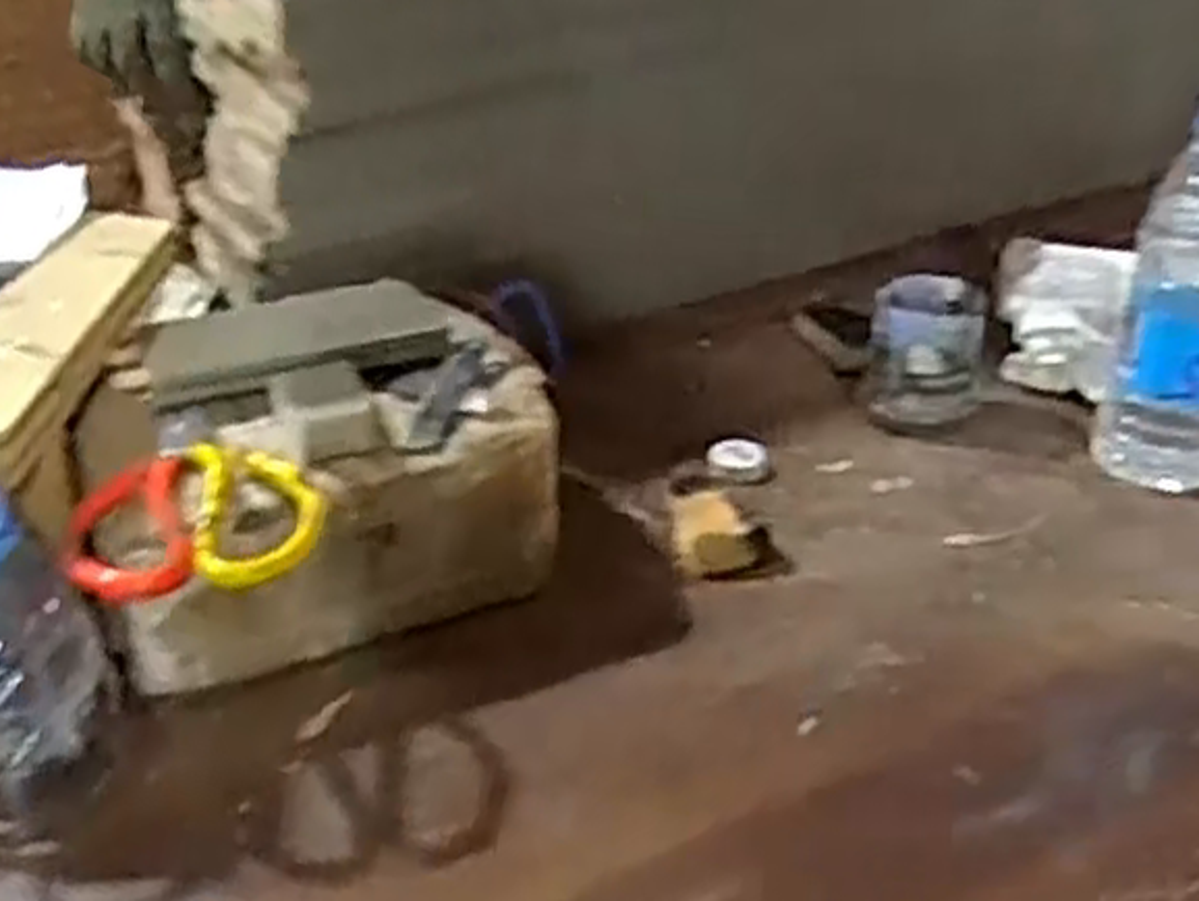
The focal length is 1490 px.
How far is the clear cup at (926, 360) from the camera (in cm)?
86.9
